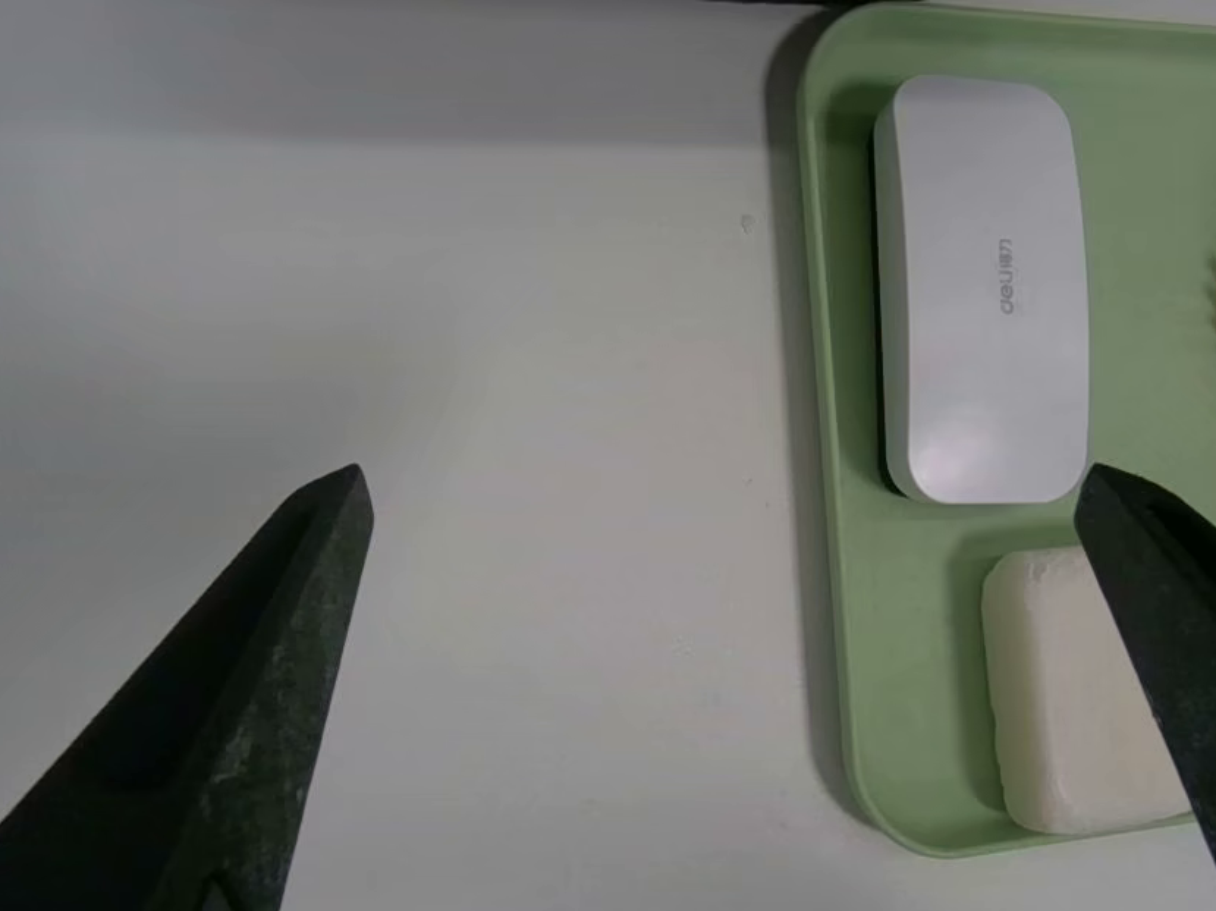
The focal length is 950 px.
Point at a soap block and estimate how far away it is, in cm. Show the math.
Pixel: (1089, 772)
Edges: (999, 563), (1108, 831)
Size in the image = sqrt((1108 - 999)^2 + (831 - 563)^2) = 289 px
True size ≈ 8.5 cm
Distance from the camera = focal length * true size / size in the image = 950 * 8.5 / 289 = 27.9 cm
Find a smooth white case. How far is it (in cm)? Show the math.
Pixel: (977, 170)
Edges: (976, 79), (989, 502)
Size in the image = sqrt((989 - 976)^2 + (502 - 79)^2) = 423 px
True size ≈ 12.9 cm
Distance from the camera = focal length * true size / size in the image = 950 * 12.9 / 423 = 29.0 cm
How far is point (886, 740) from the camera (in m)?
0.296
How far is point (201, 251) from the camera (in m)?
0.268
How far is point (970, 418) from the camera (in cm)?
27.8
